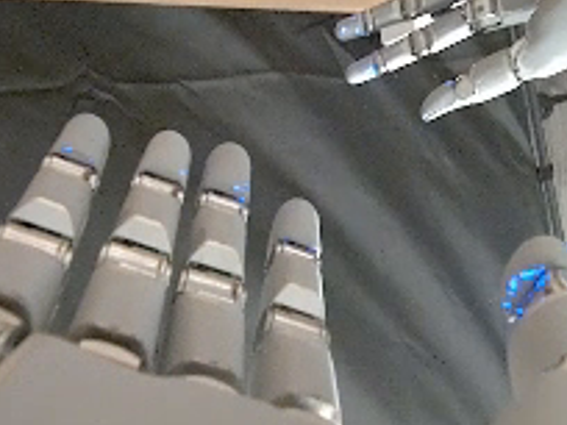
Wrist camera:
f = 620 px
Compare the depth of pixel column 510, row 154 and pixel column 451, row 401; which is closer to the camera? pixel column 451, row 401
Estimate the camera's range to pixel column 398, row 354. Give it in centimetres. Leave out the unit. 93.0
Distance from pixel column 446, row 231 to pixel column 382, row 193 (centimetres)? Leave out the unit. 15.2
Where along the depth axis is pixel column 446, row 231, counting from the camera (centimetres)? Leave out the unit. 104.2
Give me the depth of pixel column 382, row 193. Give it in centimetres. Leave out the unit. 96.7
Tell me the distance from the viewpoint to pixel column 415, row 323. Give it in centimetres. Leave out the unit. 96.1
Determine whether pixel column 407, row 159 is located at a distance greater than 70 centimeters from the camera. yes
